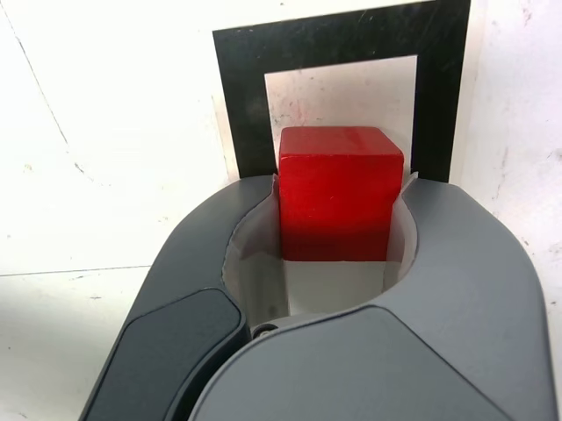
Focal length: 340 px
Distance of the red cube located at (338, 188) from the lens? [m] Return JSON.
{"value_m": 0.113}
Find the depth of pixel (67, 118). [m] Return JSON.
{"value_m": 0.153}
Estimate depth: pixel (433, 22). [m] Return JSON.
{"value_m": 0.129}
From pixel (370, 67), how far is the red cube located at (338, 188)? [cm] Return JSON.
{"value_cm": 5.9}
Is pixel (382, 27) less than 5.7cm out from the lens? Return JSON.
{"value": false}
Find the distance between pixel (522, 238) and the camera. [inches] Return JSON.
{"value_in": 6.8}
